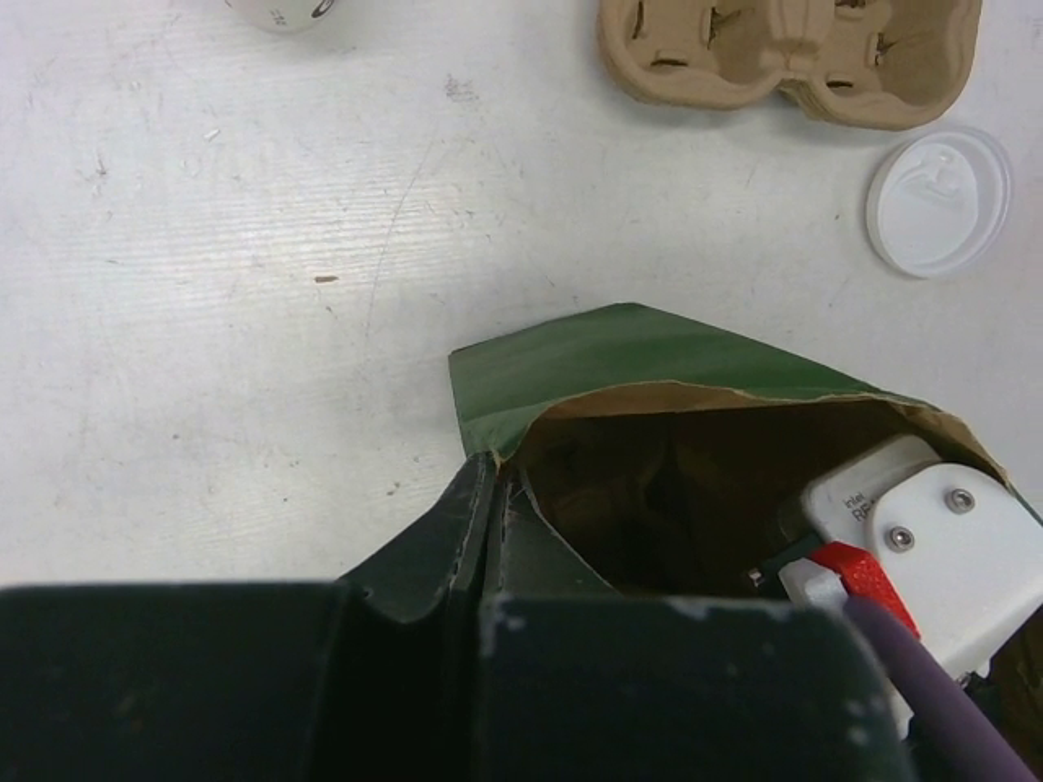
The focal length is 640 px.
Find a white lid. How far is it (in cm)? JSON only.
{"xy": [939, 194], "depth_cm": 41.2}
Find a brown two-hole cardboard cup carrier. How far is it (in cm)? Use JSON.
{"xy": [867, 64], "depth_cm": 38.3}
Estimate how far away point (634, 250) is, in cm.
39.3
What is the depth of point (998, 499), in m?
0.14
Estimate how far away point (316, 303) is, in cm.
36.5
